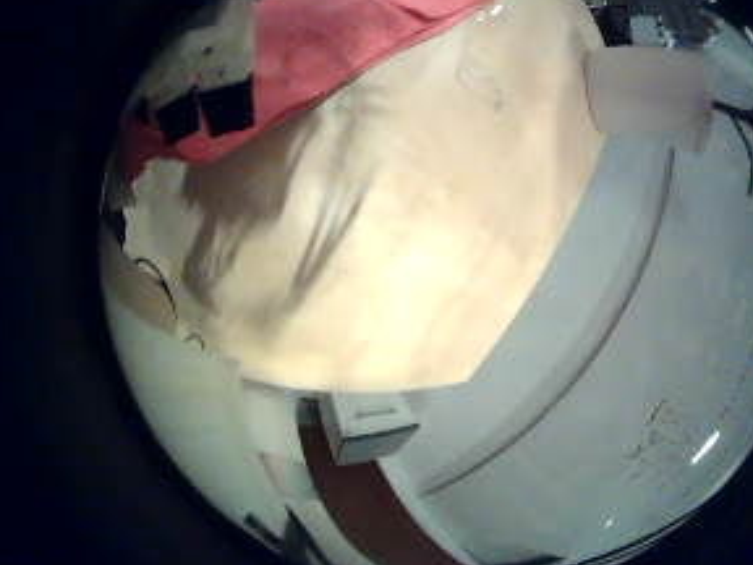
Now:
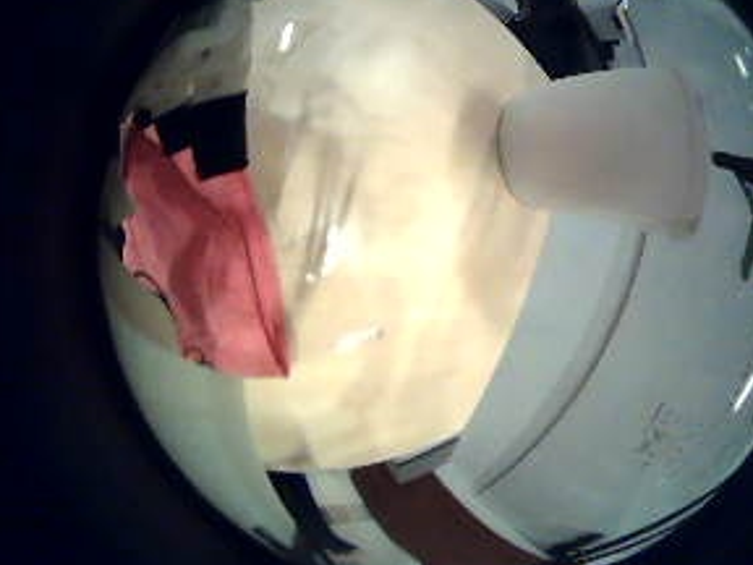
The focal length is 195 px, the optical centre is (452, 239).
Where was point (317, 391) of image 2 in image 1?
[391, 120]
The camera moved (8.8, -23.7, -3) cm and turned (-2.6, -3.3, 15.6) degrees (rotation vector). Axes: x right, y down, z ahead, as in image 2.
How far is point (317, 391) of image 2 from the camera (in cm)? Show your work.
Same point in image 1: (391, 120)
Lens distortion: too large to triangulate
Depth ≈ 14.8 cm
